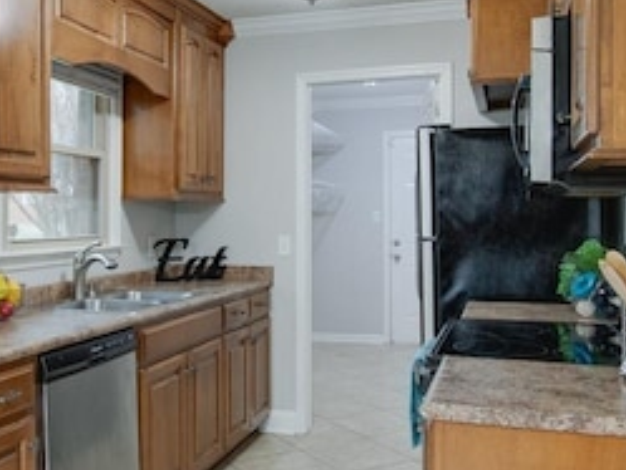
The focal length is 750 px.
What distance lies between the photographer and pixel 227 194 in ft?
14.8

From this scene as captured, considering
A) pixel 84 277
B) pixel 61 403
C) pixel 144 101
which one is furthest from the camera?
pixel 144 101

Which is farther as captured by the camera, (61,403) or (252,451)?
(252,451)

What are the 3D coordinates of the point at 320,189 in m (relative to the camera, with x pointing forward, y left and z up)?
(7.70, -0.05, 0.47)

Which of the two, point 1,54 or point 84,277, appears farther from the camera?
point 84,277

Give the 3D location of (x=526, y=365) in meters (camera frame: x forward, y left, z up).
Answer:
(1.90, -0.52, -0.32)

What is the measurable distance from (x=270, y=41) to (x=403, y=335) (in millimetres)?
4001

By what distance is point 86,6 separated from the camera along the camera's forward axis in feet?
10.1

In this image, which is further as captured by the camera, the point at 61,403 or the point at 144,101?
the point at 144,101

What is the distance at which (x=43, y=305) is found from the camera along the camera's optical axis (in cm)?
320

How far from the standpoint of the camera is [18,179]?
2.62m

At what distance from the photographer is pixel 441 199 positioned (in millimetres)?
3570

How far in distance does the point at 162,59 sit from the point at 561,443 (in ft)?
9.67

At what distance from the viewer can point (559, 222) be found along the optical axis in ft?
11.3

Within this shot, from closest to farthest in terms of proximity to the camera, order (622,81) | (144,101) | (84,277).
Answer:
1. (622,81)
2. (84,277)
3. (144,101)

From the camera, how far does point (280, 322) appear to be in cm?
448

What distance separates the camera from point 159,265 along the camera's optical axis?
4.27 m

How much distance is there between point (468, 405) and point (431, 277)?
2.14 metres

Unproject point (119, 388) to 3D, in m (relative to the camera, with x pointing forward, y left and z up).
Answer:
(2.69, 0.71, -0.56)

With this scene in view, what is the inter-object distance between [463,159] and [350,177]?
415cm

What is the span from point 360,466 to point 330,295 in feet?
12.6

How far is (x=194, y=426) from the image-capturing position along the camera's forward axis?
11.1 feet

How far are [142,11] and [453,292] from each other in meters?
2.00
